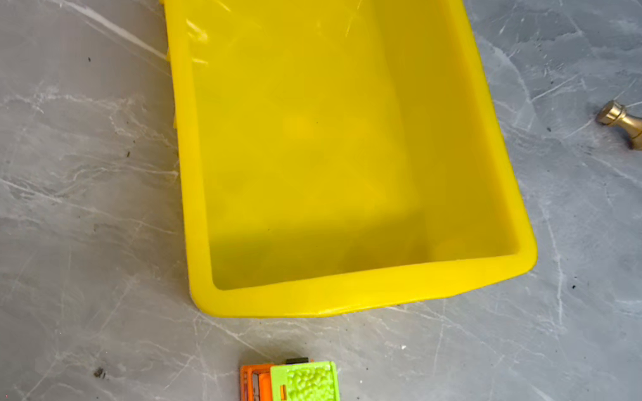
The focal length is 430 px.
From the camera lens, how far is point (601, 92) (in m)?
0.42

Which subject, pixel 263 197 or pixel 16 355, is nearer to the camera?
pixel 16 355

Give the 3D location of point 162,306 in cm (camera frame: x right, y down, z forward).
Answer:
(-9.1, 5.7, 22.9)

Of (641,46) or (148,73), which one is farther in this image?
(641,46)

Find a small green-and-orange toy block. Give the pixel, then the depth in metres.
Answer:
(291, 393), 0.212 metres

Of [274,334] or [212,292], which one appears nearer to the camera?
[212,292]

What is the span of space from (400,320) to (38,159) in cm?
23.9

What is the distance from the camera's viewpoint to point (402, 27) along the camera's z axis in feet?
1.05

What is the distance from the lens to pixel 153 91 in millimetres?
273

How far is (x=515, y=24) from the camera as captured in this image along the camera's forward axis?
0.42 meters

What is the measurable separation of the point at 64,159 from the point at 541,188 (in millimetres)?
345

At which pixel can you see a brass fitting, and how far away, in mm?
(635, 125), 397 mm

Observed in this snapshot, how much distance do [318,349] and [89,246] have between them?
14.5 centimetres

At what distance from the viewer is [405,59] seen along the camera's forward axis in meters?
0.32

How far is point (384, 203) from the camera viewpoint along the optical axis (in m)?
0.30

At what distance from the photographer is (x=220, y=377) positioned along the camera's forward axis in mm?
227

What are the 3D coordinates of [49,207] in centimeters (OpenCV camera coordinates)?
(-15.5, 0.4, 22.7)

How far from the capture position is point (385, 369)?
0.865ft

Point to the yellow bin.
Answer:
[359, 302]

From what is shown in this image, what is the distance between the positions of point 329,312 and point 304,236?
9.1 centimetres
